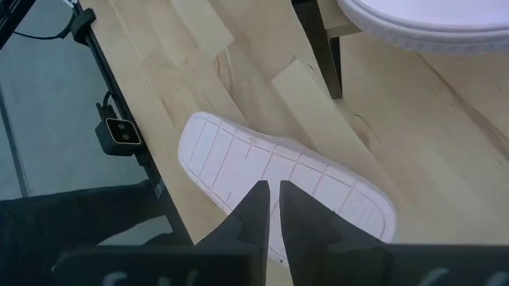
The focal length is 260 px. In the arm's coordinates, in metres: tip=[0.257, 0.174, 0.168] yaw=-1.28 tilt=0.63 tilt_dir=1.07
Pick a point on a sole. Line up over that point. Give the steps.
Sole: pixel (232, 156)
Going straight down, the gripper lands at: (327, 177)
Offset right in the picture ~ -0.096 m
Offset up in the picture ~ 0.018 m
Picture right, in the arm's axes = (cos(yaw), sin(yaw)) = (cos(-1.28), sin(-1.28)) = (0.287, -0.958)
Picture up, in the arm's axes = (-sin(yaw), cos(yaw)) = (0.958, 0.287)
Move = offset right * picture right + offset up * picture up = -0.096 * (0.287, -0.958) + 0.018 * (0.958, 0.287) = (-0.010, 0.097) m
Target = tip + move = (0.257, 0.174) + (-0.010, 0.097) = (0.247, 0.271) m
Distance to move = sqrt((-0.010)**2 + 0.097**2) = 0.098 m
Lined up before the move (within 0.02 m)? 0.098 >= 0.02, so no
